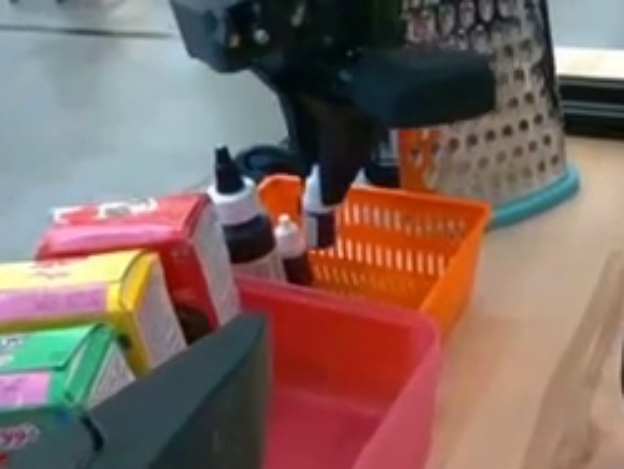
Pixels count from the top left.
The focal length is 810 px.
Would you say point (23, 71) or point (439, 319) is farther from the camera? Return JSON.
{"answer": "point (23, 71)"}

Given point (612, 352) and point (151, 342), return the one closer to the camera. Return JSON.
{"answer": "point (151, 342)"}

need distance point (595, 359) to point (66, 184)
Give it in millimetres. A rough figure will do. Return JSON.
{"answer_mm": 2413}

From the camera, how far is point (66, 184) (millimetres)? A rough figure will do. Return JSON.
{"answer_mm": 2638}

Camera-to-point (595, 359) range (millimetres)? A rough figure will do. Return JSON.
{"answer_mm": 419}

